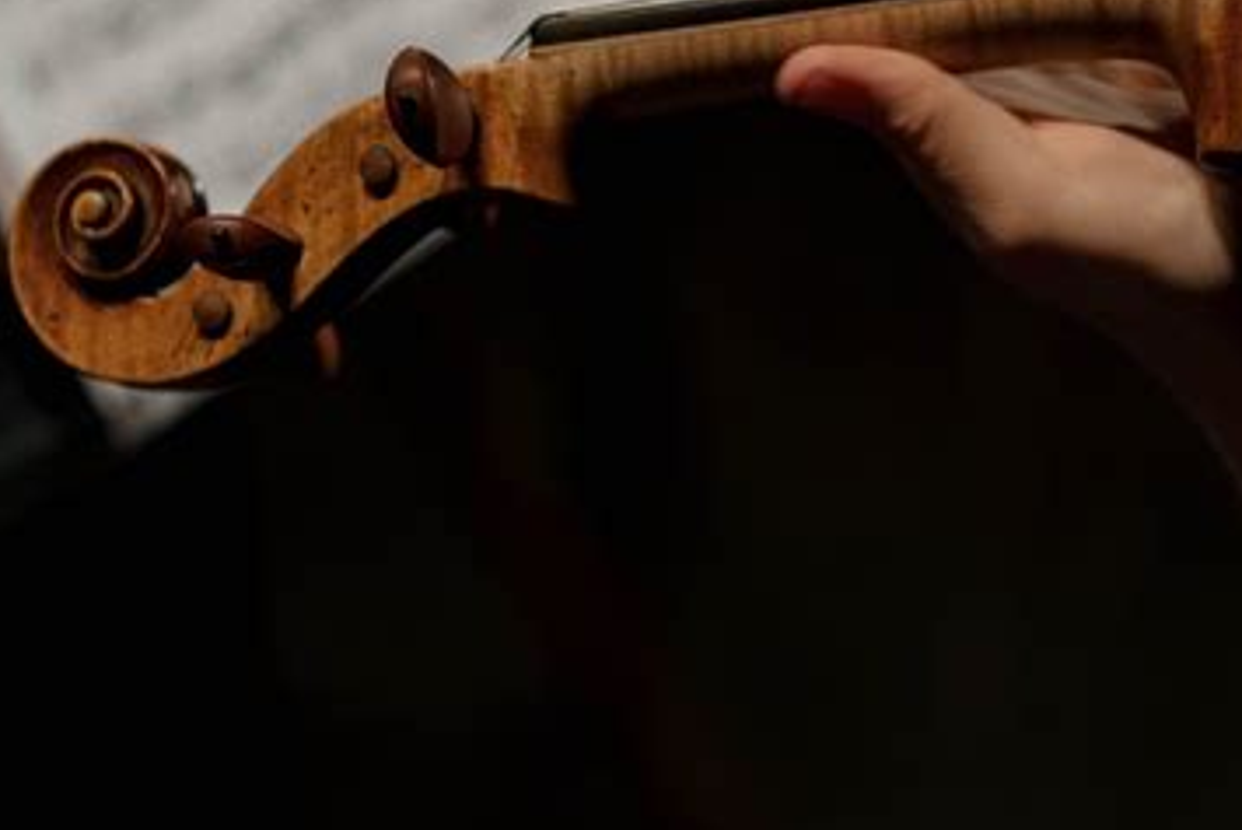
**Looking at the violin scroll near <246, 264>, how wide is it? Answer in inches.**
1.9 inches

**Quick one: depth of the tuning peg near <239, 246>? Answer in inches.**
22.7 inches

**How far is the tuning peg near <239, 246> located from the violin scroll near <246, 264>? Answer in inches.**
0.2 inches

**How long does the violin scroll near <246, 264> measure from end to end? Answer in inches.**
4.0 inches

